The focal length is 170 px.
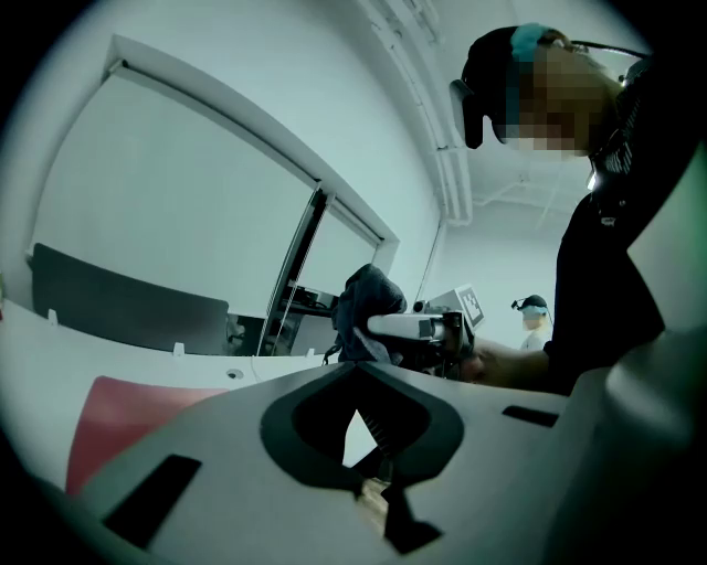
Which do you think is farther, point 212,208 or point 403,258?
point 403,258

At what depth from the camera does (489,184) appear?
212.8 cm

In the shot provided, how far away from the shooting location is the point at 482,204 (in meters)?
2.048

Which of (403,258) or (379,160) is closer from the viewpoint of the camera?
(379,160)

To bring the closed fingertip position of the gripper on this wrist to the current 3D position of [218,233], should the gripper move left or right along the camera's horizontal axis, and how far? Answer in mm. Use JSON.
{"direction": "left", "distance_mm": 612}

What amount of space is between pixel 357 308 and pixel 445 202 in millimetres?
2563

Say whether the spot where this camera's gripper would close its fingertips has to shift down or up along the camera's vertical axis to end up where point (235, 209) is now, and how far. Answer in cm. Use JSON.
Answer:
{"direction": "up", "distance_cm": 38.1}

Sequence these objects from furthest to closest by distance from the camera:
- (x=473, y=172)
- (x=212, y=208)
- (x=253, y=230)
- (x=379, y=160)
(x=473, y=172) > (x=379, y=160) > (x=253, y=230) > (x=212, y=208)

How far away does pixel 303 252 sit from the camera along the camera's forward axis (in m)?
1.045

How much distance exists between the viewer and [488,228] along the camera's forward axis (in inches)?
84.24

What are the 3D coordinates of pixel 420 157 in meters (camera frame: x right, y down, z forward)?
(0.695, -1.365, 1.521)

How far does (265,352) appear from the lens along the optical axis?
0.948 metres

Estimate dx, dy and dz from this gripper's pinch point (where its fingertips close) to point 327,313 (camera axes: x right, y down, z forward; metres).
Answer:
(-0.260, 0.228, 1.309)

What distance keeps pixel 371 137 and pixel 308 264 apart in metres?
0.968

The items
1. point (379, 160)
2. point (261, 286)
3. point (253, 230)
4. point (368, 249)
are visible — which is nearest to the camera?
point (253, 230)

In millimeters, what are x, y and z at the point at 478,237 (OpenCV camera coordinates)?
(1881, -676, 2206)

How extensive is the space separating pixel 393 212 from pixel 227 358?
4.759ft

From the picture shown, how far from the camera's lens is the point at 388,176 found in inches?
45.52

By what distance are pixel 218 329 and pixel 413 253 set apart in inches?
71.51

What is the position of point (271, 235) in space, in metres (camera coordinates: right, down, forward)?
(-0.439, -0.237, 0.789)

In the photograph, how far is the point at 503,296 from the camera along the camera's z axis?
1.869 m

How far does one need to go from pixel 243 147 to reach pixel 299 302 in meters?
0.974

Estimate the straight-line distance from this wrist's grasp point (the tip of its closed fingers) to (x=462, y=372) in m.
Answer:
0.168

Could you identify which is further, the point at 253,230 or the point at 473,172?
the point at 473,172

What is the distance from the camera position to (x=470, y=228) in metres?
2.307

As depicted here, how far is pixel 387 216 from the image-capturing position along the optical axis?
49.42 inches

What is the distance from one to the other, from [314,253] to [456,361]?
102.3cm
